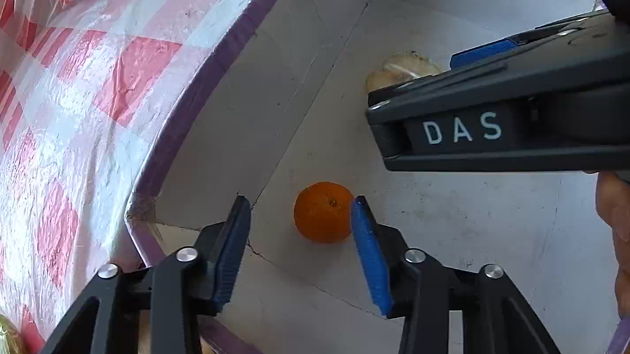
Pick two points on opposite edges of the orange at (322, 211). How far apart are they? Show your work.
True span ≈ 3.9 cm
Opposite edges: (319, 242), (326, 181)
Span in pixels = √((326 − 319)² + (242 − 181)²) = 61 px
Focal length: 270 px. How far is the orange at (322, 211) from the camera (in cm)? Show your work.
Distance = focal length × true span / span in pixels = 270 × 3.9 / 61 = 17.3 cm
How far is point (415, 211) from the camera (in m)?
0.177
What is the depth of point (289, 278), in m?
0.172
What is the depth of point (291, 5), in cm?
15.9
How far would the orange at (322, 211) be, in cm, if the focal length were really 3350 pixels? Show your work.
Distance = focal length × true span / span in pixels = 3350 × 3.9 / 61 = 214.2 cm
